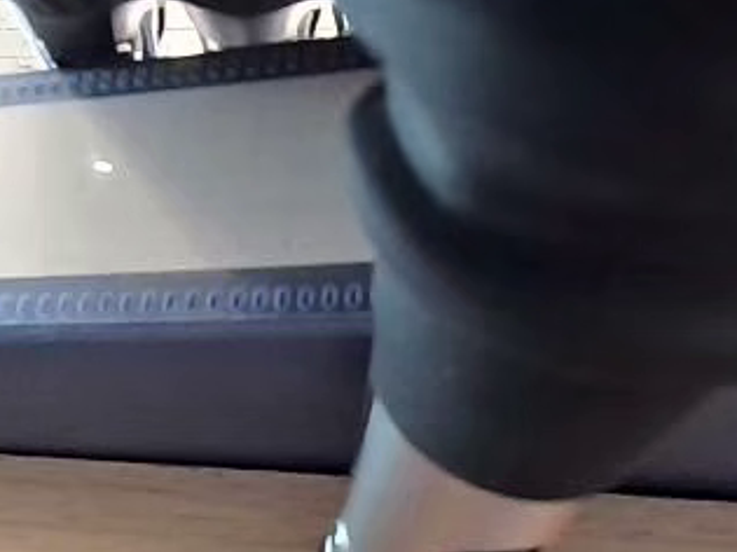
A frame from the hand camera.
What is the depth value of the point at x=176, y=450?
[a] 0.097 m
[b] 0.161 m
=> a
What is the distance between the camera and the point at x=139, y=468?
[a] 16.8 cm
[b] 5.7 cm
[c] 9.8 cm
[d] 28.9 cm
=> c
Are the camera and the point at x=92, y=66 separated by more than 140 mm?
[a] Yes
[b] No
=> b
